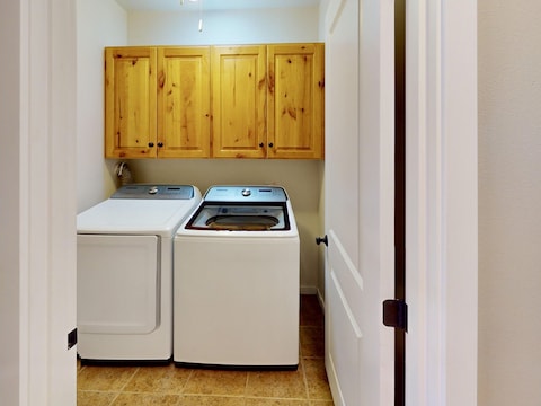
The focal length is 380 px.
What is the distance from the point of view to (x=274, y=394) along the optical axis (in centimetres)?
202

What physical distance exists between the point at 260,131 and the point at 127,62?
1.20 metres

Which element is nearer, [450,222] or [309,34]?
[450,222]

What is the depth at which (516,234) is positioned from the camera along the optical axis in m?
0.76

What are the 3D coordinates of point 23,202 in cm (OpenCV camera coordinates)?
(-48, 0, 72)

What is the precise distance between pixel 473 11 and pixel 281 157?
91.7 inches

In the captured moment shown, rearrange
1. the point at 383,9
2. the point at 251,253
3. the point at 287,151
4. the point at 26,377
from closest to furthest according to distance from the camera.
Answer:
the point at 26,377 → the point at 383,9 → the point at 251,253 → the point at 287,151

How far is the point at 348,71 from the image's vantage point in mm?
1358

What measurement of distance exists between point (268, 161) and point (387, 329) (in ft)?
8.55

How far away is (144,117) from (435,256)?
2.74 metres

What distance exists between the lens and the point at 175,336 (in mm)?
2239

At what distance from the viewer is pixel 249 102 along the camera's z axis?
300 cm

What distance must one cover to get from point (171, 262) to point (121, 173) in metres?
1.39

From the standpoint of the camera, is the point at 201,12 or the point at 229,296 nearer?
the point at 229,296

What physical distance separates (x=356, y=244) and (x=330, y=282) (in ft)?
2.13

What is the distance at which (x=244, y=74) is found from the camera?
2.98 m

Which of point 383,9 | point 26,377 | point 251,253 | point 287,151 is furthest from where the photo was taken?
point 287,151

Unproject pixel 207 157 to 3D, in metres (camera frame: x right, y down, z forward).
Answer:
(-0.51, -0.37, 3.05)

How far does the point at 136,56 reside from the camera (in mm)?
2991

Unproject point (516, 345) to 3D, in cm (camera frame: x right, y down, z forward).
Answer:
(49, 28, 76)

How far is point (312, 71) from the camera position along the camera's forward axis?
2956 millimetres

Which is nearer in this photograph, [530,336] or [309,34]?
[530,336]

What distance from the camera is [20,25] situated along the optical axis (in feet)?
2.29
